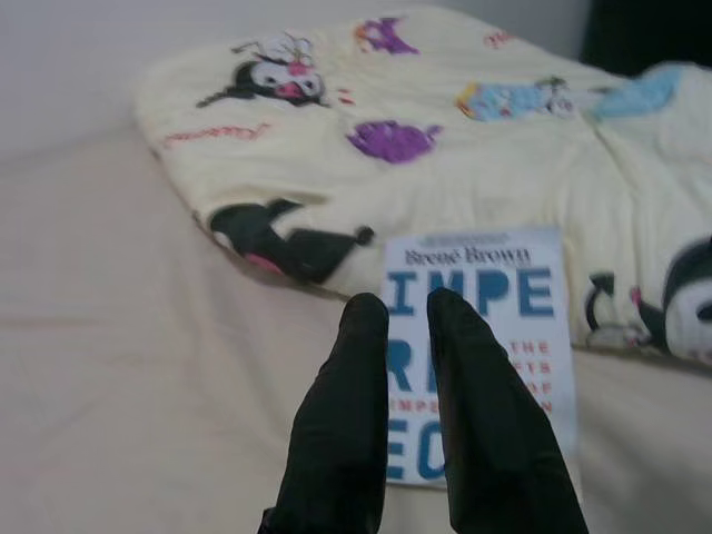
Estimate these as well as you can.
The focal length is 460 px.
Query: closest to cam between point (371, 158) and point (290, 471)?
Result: point (290, 471)
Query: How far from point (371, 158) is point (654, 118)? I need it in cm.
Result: roughly 28.4 cm
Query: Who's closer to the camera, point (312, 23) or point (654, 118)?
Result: point (654, 118)
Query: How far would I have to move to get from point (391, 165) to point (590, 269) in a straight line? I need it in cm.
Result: roughly 25.3 cm
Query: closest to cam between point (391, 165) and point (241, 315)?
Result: point (241, 315)
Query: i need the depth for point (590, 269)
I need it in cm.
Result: roughly 34.9 cm
